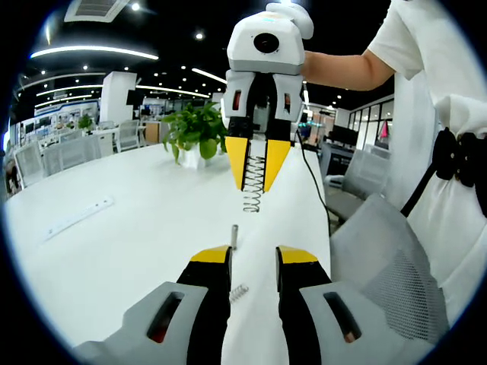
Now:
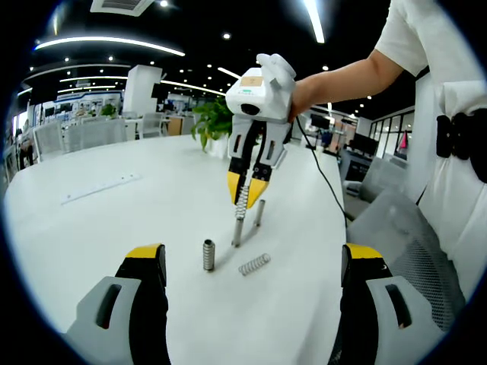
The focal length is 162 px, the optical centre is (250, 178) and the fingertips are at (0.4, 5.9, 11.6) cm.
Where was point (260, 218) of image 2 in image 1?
[235, 243]
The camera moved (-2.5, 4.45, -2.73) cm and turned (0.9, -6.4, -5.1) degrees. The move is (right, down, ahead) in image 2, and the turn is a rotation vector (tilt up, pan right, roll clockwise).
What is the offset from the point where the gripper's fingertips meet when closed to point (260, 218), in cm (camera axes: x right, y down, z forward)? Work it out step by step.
Same point in image 1: (235, 243)
Lens distortion: too large to triangulate
Depth ≈ 32.4 cm
Right of the camera ≈ 2.1 cm
Down from the camera ≈ 8.2 cm
From the fingertips = (right, down, depth) - fingertips = (2.1, 8.2, 32.4) - (0.4, 5.9, 11.6) = (1.7, 2.3, 20.8) cm
If I closed now, would that point be between the fingertips? no
